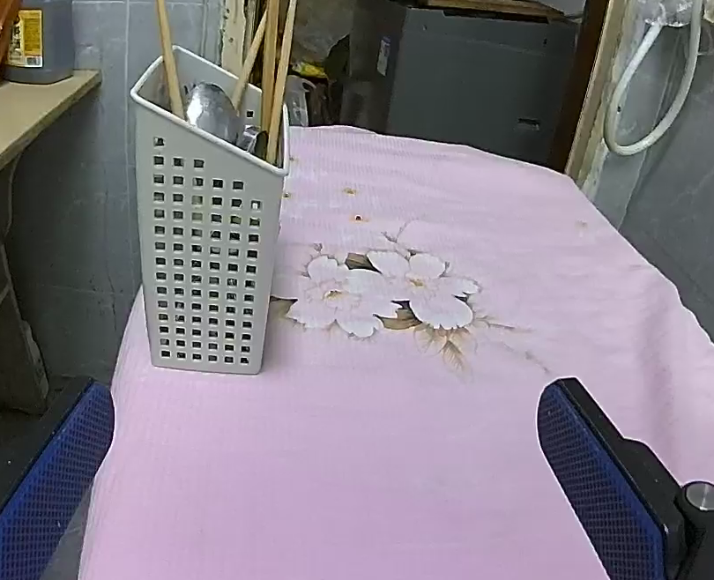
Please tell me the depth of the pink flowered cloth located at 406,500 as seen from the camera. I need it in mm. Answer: 269 millimeters
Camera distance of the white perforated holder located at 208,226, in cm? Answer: 25.9 centimeters
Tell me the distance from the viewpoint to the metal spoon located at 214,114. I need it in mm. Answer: 314 millimeters
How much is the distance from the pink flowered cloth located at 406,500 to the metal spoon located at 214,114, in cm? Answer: 25.0 centimeters
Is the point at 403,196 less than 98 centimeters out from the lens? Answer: Yes
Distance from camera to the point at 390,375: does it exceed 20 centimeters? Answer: Yes
